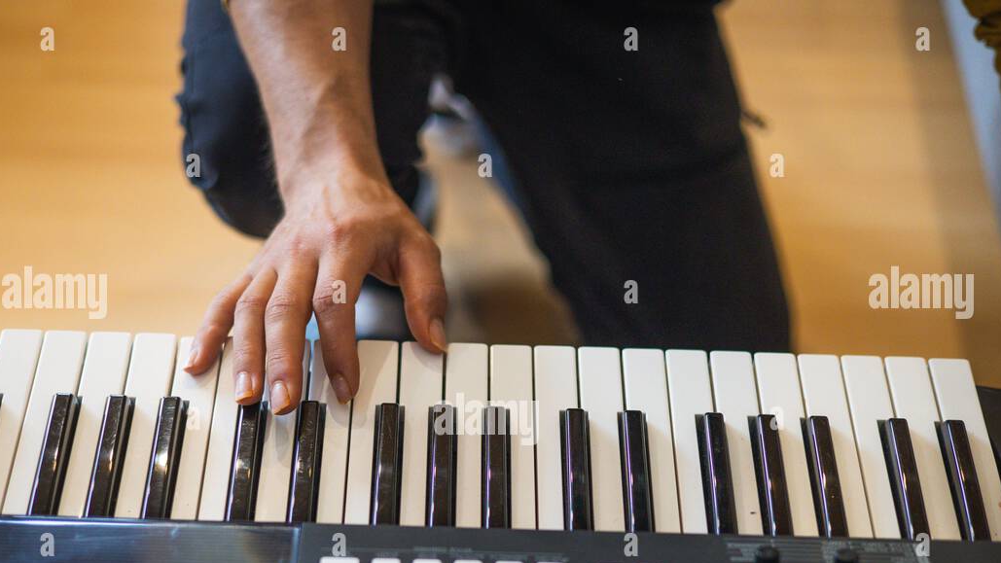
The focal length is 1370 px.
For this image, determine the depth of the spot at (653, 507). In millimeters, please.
718 mm
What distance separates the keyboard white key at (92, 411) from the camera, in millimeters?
732 mm
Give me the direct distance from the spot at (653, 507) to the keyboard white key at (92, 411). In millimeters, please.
302 mm
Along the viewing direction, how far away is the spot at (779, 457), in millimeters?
731 mm
